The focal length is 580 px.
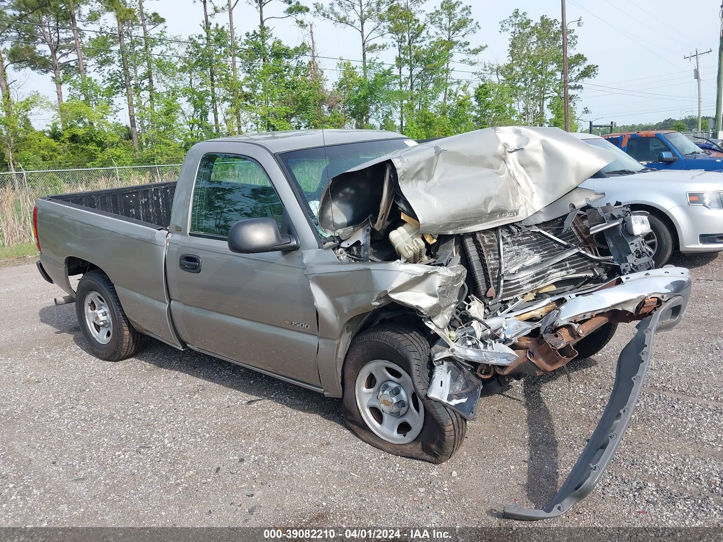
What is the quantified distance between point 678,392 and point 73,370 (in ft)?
16.9

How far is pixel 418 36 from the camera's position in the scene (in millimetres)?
34656

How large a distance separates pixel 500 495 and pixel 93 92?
30900 mm

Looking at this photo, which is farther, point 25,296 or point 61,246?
point 25,296

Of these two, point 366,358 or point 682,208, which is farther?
point 682,208

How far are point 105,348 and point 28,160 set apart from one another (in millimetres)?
24620

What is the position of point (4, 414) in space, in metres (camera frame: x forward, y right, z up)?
(4.59, -2.85, -1.14)

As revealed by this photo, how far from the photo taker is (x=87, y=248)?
17.5 feet

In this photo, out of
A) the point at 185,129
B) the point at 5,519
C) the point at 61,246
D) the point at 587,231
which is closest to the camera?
the point at 5,519

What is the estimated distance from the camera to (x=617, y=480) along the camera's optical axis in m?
3.14

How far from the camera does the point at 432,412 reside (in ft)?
10.6

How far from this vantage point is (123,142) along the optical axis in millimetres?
30203

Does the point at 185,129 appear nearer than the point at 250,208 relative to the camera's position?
No

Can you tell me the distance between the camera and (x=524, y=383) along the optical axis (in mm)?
4438

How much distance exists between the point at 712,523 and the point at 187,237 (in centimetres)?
372

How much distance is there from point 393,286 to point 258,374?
2.33 meters

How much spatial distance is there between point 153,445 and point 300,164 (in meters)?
2.19

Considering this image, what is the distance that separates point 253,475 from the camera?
3.49m

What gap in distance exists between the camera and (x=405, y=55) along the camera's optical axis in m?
34.1

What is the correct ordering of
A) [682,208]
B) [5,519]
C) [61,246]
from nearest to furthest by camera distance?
[5,519], [61,246], [682,208]

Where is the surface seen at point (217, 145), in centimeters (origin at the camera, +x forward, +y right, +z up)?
(444, -111, 97)

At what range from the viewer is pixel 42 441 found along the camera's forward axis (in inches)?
162

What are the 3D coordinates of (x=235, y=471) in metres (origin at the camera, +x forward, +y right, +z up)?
(3.55, -0.78, -1.24)
